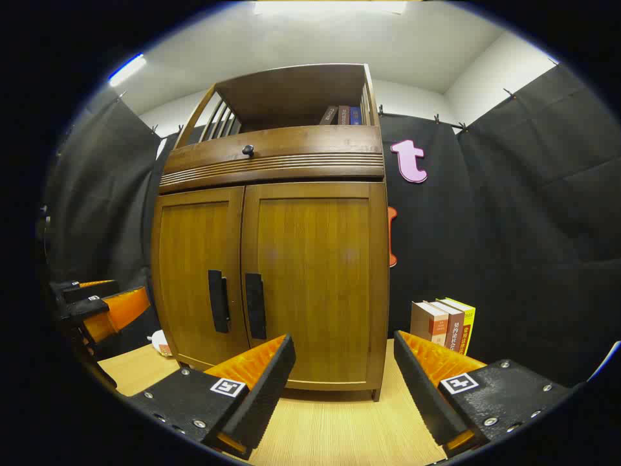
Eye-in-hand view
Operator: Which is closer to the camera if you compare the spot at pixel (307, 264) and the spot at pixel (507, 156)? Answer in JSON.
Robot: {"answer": "spot at pixel (307, 264)"}
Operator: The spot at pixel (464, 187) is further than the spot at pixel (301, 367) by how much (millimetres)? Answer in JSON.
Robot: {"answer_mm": 668}
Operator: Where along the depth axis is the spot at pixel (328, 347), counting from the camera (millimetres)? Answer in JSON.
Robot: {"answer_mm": 353}
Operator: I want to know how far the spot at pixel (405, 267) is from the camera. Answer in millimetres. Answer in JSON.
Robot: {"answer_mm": 1066}
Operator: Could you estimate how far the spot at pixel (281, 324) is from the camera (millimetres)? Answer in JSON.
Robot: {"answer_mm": 374}
